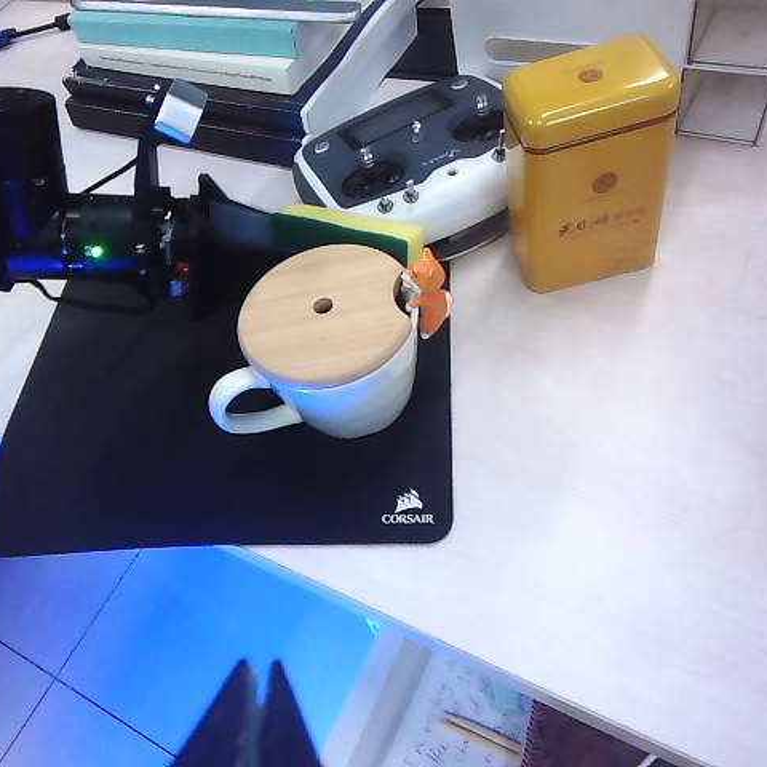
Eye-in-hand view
Physically, the yellow tin box is about 14.3 cm in length.
By my estimate, the yellow tin box is 40.5 cm from the camera.
In camera coordinates, the cleaning sponge has a depth of 45.9 cm.
The grey handheld controller has a depth from the camera of 51.0 cm.
Measured from the camera, the lidded white mug is 39.1 cm away.
